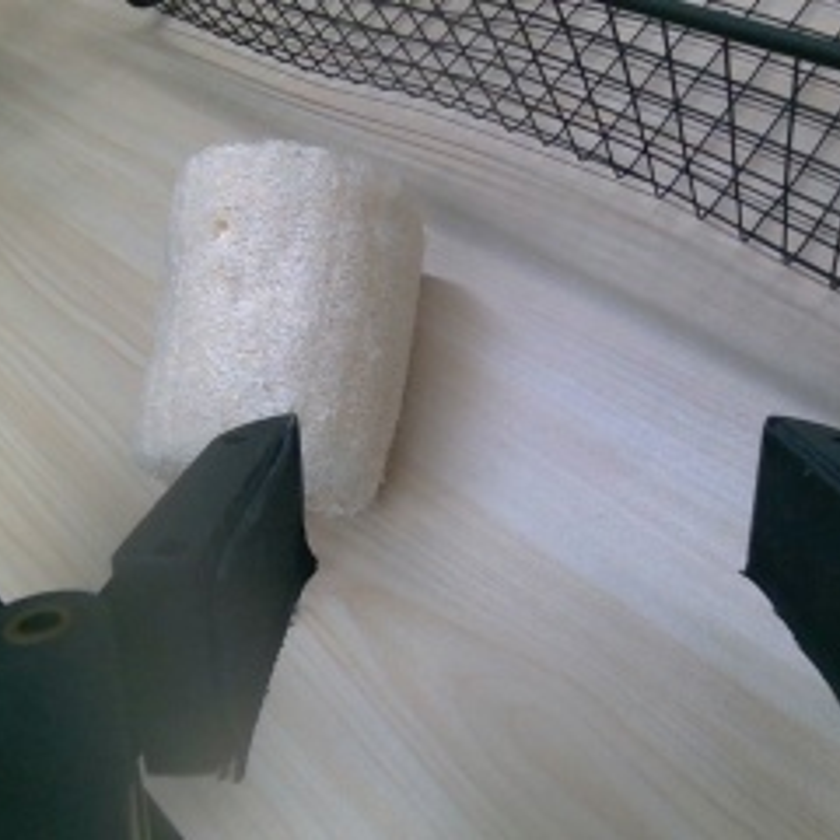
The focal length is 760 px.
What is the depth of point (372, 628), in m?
0.190
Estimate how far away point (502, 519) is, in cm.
18.8
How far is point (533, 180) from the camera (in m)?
0.223
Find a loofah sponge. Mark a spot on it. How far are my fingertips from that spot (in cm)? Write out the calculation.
Where the fingertips would meet: pixel (521, 463), depth ≈ 11.2 cm
Loofah sponge: pixel (299, 236), depth ≈ 17.2 cm
Forward = object depth − fingertip depth = 17.2 − 11.2 = 6.0 cm
Right of the fingertips ≈ -4.5 cm
Down from the fingertips ≈ -4.8 cm
Total distance = √(forward² + right² + down²) = √(6.0² + (-4.5)² + (-4.8)²) = 8.9 cm
